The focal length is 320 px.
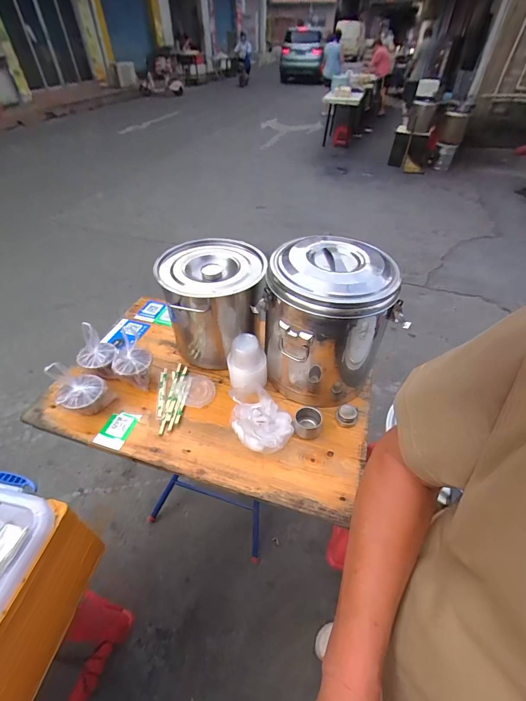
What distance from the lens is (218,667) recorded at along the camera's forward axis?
1077mm

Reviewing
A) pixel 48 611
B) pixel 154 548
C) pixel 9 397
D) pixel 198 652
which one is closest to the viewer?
pixel 48 611

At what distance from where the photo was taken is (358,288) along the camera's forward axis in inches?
27.49

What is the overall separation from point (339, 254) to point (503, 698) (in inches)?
30.43

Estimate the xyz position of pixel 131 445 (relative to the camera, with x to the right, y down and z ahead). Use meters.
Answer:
(-0.346, 0.250, 0.838)

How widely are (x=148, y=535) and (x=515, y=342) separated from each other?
1502 mm

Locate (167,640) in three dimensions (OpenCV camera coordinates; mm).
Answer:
(-336, 1019, 1122)

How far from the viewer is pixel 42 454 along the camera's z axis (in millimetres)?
1598

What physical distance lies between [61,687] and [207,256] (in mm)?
1590

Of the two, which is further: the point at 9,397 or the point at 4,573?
the point at 9,397

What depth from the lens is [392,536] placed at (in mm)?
358

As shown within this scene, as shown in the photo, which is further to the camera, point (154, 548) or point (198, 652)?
point (154, 548)

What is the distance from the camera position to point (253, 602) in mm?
1214

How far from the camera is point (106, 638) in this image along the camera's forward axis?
965 mm

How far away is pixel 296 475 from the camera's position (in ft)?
2.552

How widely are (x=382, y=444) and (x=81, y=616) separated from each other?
1.122m

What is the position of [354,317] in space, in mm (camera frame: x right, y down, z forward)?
(202, -74, 705)

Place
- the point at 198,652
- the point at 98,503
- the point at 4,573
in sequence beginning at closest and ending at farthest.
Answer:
the point at 4,573 < the point at 198,652 < the point at 98,503

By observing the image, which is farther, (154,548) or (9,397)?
(9,397)

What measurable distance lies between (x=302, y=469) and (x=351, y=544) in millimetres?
425

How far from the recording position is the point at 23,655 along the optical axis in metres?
0.704

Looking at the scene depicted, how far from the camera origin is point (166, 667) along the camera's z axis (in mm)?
1069

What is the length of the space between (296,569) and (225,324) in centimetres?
102.9
